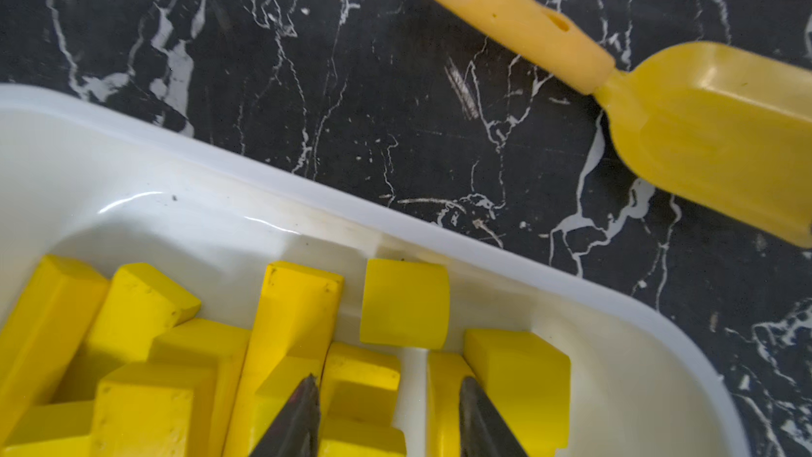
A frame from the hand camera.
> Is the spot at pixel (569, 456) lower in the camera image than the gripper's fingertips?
Yes.
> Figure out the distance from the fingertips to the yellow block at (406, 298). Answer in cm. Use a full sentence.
The straight-line distance between the gripper tips and the yellow block at (406, 298) is 3.0 cm.
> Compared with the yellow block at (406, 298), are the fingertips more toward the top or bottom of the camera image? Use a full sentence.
The fingertips are closer to the bottom edge than the yellow block at (406, 298).
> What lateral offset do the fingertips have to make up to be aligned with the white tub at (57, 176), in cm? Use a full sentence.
Lining my fingers up with the white tub at (57, 176) takes a sideways move of 10.4 cm left.
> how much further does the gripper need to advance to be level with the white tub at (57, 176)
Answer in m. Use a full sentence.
For the fingertips to be even with the white tub at (57, 176), the arm must advance 0.031 m.
